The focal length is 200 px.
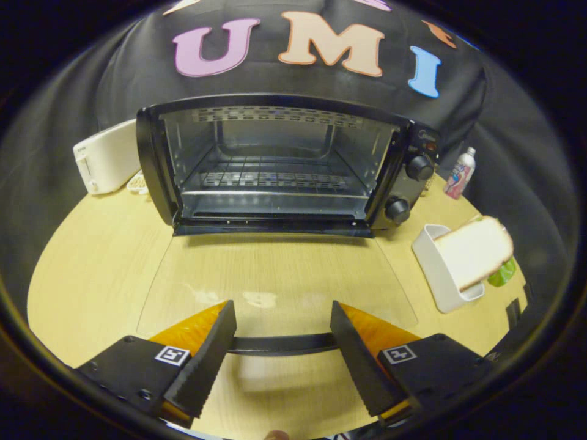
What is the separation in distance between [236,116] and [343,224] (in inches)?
7.92

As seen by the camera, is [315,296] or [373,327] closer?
[373,327]

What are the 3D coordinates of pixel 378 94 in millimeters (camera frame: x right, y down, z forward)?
(289, -487, 498)

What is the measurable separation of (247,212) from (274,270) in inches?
3.81

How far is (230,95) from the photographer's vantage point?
0.459ft

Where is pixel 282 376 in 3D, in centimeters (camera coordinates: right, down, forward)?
(-0.9, 17.1, 13.4)

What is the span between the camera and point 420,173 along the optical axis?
0.642ft

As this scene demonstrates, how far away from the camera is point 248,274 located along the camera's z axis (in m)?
0.230

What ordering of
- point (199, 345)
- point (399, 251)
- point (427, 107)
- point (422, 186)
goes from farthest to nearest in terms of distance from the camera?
point (427, 107), point (399, 251), point (422, 186), point (199, 345)

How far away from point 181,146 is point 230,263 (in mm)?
182

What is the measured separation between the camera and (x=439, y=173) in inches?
31.12

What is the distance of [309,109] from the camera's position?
0.529 ft

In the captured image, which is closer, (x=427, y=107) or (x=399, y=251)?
(x=399, y=251)

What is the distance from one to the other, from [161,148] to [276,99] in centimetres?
13.5

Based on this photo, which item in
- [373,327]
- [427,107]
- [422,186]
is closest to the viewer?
[373,327]

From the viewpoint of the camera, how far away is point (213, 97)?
0.454 feet

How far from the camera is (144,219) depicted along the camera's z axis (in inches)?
11.15

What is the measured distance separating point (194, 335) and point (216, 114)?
20.8 cm

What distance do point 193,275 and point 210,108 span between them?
0.217 m

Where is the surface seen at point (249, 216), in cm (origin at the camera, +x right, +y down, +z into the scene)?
(-5.8, -0.5, 25.6)

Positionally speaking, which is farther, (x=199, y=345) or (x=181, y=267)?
(x=181, y=267)

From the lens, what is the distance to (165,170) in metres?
0.192

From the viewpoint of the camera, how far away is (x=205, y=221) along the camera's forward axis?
0.247 metres
